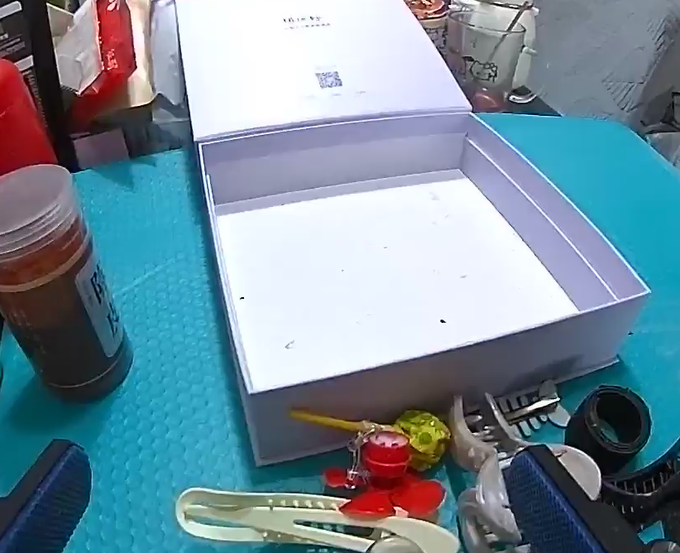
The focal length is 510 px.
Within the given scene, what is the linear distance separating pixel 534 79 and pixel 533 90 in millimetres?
23

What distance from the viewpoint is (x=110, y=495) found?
0.21 meters

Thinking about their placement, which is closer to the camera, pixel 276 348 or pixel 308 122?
pixel 276 348

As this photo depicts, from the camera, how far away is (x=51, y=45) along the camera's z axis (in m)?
0.34

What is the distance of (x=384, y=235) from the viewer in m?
0.35

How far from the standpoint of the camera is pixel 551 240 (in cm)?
32.6

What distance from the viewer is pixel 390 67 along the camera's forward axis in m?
0.40

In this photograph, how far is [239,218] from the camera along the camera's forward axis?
364 mm

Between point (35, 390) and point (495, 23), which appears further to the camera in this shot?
point (495, 23)

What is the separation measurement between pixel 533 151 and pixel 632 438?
0.31 metres

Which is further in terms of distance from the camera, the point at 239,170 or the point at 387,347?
the point at 239,170

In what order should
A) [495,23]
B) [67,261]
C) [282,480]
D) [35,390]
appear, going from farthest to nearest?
[495,23]
[35,390]
[282,480]
[67,261]

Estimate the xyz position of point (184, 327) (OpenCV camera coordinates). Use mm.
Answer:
(-92, 30, 290)

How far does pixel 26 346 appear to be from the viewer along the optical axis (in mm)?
216

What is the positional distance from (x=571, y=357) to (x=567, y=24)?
78.6cm

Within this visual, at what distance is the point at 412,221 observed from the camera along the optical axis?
0.37 metres

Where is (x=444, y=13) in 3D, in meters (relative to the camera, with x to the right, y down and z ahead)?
(0.122, -0.294, 0.509)

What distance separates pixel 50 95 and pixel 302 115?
0.702 feet

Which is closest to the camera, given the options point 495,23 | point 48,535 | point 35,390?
point 48,535

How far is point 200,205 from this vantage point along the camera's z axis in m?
0.38

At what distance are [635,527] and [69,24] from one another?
56.1 cm

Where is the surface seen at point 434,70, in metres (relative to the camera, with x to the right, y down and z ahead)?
(0.084, -0.176, 0.407)

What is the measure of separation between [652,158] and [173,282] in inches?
19.07
